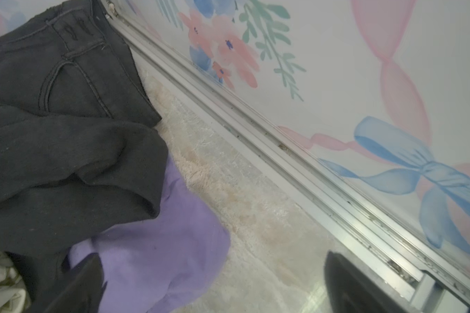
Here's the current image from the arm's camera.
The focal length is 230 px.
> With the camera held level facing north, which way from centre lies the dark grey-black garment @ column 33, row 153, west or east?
West
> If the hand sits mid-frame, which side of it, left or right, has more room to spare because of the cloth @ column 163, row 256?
Right
